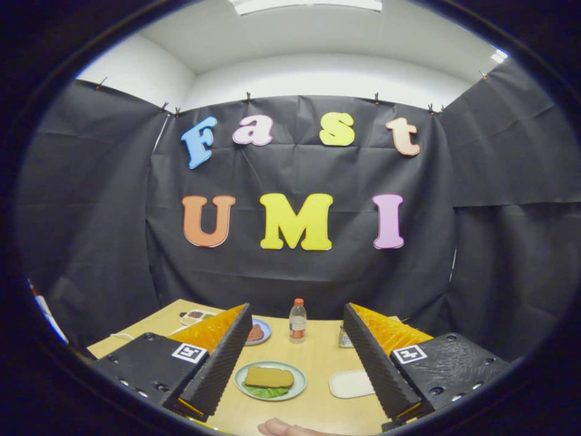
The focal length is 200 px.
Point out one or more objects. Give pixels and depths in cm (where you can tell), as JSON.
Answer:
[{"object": "wooden table", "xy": [327, 354], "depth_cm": 50.9}, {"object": "bottle", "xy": [298, 320], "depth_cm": 58.2}, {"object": "leafy greens", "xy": [266, 392]}, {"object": "white tray", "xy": [351, 383]}, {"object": "plate", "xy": [301, 379]}]

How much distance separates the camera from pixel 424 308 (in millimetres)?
780

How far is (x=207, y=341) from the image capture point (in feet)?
0.262

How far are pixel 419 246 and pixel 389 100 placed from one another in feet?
3.389

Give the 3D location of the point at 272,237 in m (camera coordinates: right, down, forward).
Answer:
(-0.091, 0.110, 0.947)

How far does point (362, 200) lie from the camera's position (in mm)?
897

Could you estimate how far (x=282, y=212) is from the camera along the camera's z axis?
945mm

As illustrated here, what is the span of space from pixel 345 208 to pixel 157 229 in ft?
3.459

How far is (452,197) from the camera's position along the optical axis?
789 mm

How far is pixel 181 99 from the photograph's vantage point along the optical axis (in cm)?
109.6

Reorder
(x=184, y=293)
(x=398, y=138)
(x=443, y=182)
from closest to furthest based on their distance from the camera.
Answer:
(x=443, y=182), (x=398, y=138), (x=184, y=293)

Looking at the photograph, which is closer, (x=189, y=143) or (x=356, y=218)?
(x=356, y=218)

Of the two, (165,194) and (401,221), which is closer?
(401,221)

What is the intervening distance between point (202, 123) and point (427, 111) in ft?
4.831

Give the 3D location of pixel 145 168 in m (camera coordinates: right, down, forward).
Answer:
(-0.914, -0.360, 0.924)

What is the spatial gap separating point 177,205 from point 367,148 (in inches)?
43.76

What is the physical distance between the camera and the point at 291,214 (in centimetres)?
94.1

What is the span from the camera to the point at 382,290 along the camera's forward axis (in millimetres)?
861
